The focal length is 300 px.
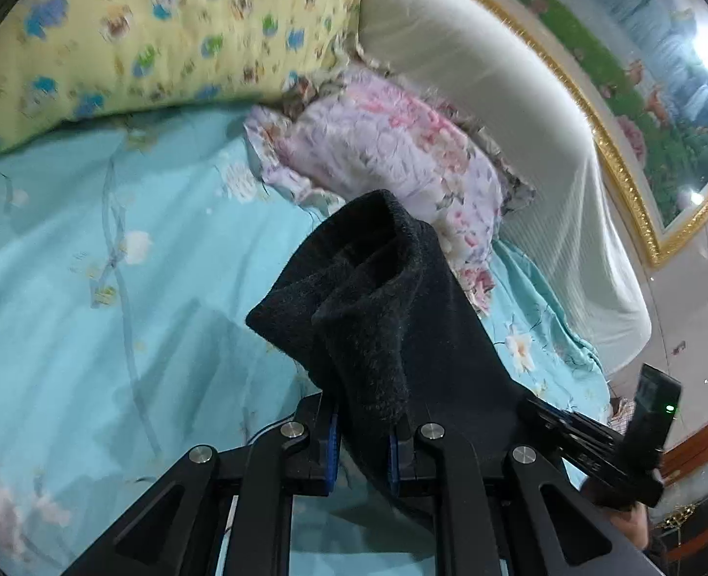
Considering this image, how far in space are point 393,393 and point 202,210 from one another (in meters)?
0.23

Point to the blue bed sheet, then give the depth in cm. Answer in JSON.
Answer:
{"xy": [124, 333], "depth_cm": 15.0}

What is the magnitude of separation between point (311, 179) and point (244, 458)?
343 mm

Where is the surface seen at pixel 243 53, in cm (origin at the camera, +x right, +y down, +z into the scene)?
(-11.9, -24.9, 23.4)

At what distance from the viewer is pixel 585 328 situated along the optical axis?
0.69m

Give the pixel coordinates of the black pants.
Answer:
(368,318)

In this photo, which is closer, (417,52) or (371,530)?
(371,530)

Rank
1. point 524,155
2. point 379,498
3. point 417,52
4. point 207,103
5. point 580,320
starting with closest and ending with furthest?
point 379,498
point 207,103
point 417,52
point 524,155
point 580,320

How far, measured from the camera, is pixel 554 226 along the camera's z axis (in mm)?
526

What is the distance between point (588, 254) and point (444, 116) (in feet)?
1.60

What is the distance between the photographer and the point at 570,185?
462 millimetres

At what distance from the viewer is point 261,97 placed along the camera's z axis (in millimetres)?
315

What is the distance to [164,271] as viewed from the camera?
19.0 cm

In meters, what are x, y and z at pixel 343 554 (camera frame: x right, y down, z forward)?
(-0.009, 0.186, 0.150)

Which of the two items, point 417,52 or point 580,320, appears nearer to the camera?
point 417,52

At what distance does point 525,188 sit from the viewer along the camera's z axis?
489 mm

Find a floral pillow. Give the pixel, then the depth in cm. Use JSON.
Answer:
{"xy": [388, 147], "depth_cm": 37.3}

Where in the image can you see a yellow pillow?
(163, 39)

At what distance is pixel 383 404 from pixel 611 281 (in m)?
0.87

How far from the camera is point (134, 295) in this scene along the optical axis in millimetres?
166

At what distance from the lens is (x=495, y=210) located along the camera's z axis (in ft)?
1.54
